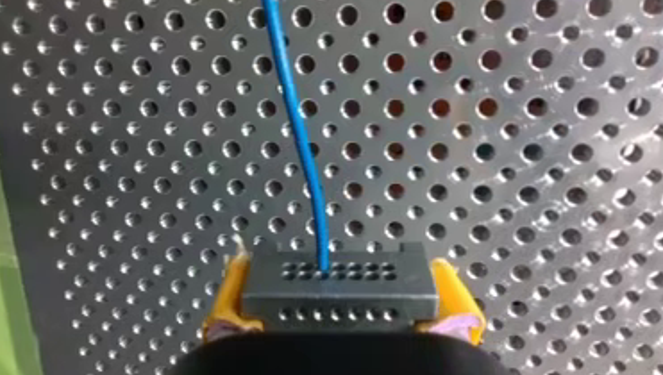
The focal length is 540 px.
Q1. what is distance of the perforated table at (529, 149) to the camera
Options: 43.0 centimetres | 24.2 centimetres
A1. 24.2 centimetres

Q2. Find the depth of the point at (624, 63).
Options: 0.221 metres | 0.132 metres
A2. 0.221 metres

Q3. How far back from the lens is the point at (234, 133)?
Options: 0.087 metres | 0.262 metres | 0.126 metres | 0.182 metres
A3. 0.262 metres

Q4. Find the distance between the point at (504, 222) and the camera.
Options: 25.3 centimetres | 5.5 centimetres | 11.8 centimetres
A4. 25.3 centimetres

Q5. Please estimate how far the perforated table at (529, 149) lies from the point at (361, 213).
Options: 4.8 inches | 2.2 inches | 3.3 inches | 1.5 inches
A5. 3.3 inches

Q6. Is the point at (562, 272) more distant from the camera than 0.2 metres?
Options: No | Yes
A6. Yes

